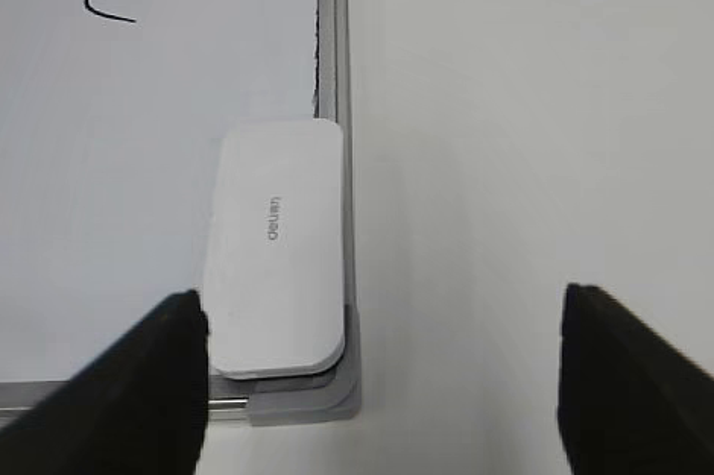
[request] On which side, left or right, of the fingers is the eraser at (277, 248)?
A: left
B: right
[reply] A
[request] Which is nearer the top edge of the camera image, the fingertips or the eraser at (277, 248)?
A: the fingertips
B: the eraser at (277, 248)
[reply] B
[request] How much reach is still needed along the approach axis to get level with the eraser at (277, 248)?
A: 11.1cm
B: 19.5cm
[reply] B
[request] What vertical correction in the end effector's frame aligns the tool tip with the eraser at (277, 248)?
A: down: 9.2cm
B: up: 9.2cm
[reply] A
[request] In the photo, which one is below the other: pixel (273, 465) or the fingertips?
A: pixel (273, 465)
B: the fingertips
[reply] A
